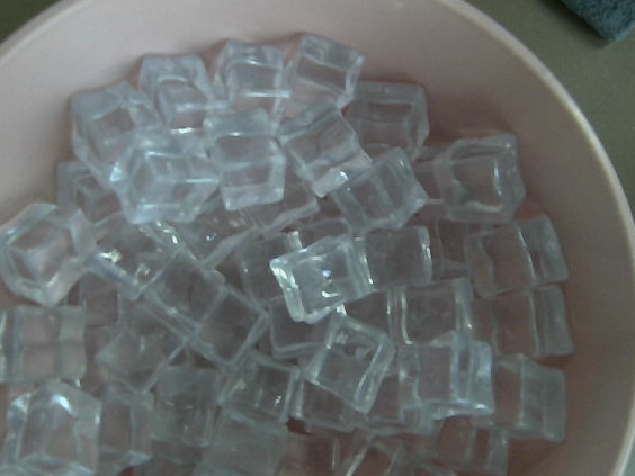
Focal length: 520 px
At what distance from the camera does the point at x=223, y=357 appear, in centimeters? 17.8 cm
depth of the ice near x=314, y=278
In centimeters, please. 17.2 cm
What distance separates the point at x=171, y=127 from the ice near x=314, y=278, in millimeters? 66 mm
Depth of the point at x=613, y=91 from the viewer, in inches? 10.0 in
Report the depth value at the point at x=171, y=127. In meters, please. 0.162 m
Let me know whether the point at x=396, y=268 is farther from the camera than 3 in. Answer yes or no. yes
